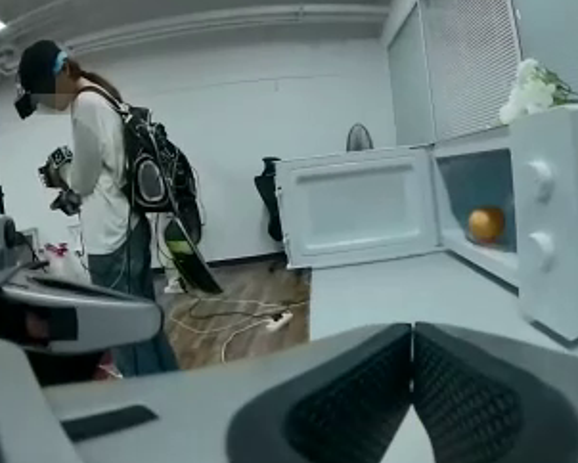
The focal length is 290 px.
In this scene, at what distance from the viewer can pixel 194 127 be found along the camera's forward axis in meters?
3.385

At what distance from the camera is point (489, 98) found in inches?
45.72

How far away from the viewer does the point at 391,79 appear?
2.837 metres

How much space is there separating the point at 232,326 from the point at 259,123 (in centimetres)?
217.2

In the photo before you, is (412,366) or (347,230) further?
(347,230)

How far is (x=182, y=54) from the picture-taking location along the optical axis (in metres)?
3.280

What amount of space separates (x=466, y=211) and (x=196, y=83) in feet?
11.670

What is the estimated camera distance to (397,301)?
44.2cm

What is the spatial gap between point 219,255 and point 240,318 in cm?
145.2

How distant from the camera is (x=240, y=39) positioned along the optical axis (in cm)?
315.4

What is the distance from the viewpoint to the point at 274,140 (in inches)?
129.16

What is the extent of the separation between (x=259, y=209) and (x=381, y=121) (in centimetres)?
171.7

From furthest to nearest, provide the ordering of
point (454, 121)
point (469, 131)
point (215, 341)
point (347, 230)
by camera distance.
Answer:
point (215, 341) > point (454, 121) > point (469, 131) > point (347, 230)

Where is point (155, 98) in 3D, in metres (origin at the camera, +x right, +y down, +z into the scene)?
(-1.678, -1.483, 3.401)

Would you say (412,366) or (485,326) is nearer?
(412,366)

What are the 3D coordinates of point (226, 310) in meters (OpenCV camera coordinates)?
(-0.494, 0.611, 2.398)

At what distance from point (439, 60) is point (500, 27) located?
0.767 meters

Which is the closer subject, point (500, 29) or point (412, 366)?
point (412, 366)

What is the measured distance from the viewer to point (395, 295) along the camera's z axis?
462 mm

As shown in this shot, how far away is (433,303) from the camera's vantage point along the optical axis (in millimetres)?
399

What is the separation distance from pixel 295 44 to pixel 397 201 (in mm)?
3241

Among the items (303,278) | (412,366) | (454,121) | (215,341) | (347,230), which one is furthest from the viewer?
(303,278)

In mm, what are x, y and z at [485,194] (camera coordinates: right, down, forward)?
(389, -67, 488)
